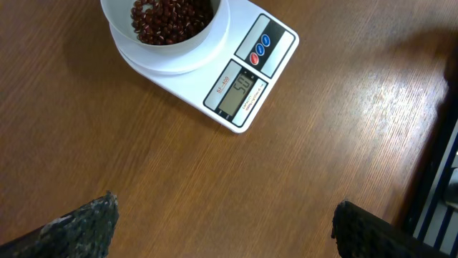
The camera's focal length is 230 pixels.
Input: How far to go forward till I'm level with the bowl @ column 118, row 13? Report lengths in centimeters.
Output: 20.1
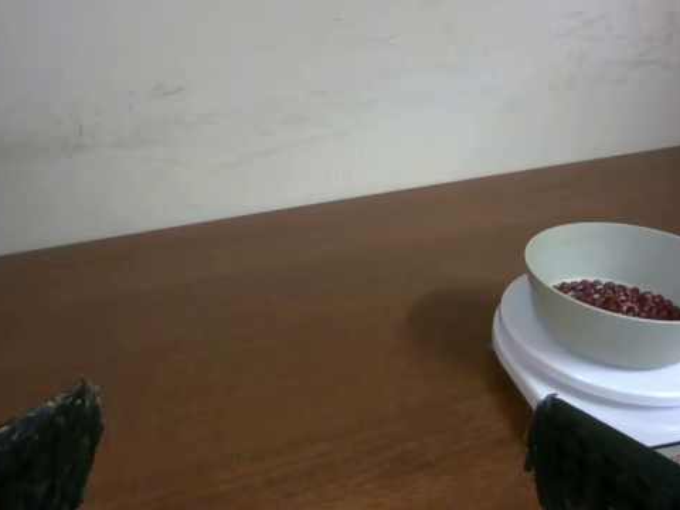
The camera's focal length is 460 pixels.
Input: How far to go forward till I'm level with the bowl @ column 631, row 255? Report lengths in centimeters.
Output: 22.9
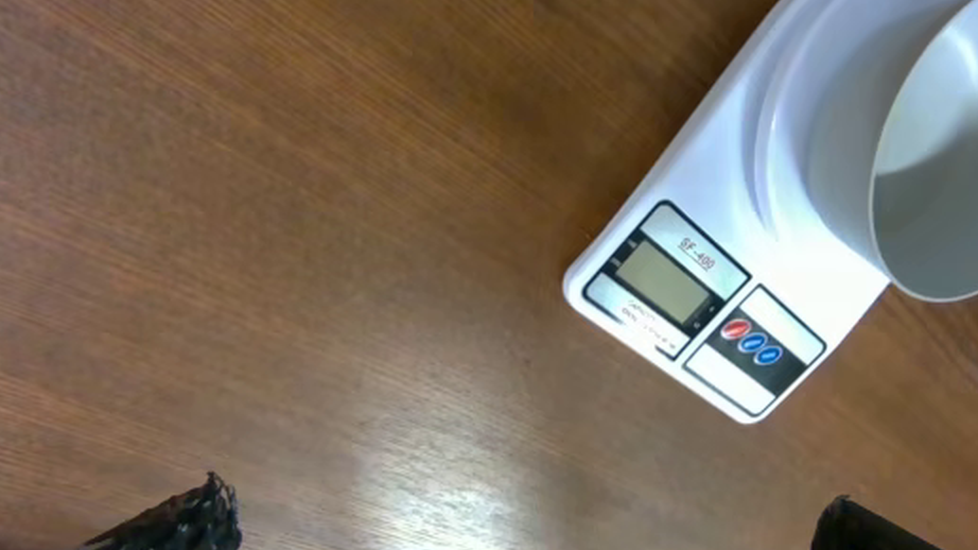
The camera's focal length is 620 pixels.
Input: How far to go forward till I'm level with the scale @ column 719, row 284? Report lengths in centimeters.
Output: 19.7
